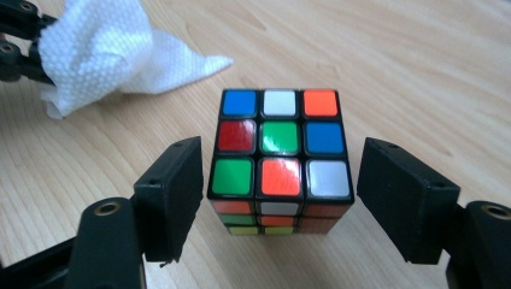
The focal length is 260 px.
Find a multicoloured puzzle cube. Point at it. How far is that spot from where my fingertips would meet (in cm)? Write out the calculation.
Where the fingertips would meet: pixel (275, 164), depth ≈ 11.2 cm
Multicoloured puzzle cube: pixel (281, 188), depth ≈ 8.6 cm
Forward = object depth - fingertip depth = 8.6 - 11.2 = -2.6 cm
Right of the fingertips ≈ 0.0 cm
Down from the fingertips ≈ 0.6 cm
Straight-line distance = sqrt(forward^2 + right^2 + down^2) = sqrt((-2.6)^2 + 0.0^2 + 0.6^2) = 2.7 cm
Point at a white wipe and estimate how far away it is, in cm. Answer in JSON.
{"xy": [107, 54], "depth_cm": 15.1}
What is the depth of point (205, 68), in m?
0.216
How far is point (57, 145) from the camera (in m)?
0.185
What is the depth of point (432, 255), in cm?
7.0
